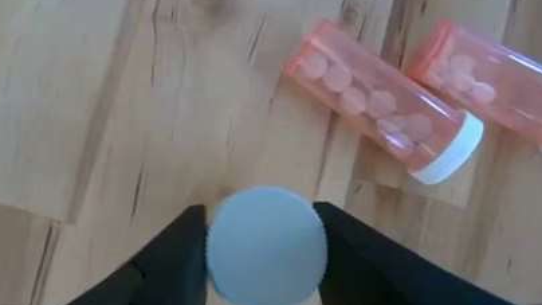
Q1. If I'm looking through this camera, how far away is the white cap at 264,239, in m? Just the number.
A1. 0.090

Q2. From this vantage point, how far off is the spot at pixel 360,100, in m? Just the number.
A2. 0.156

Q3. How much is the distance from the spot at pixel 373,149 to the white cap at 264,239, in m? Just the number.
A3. 0.083

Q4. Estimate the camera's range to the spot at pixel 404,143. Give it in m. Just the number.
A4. 0.155

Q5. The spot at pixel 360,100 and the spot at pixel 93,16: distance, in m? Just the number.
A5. 0.099

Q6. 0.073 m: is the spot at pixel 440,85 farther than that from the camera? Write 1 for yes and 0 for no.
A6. 1

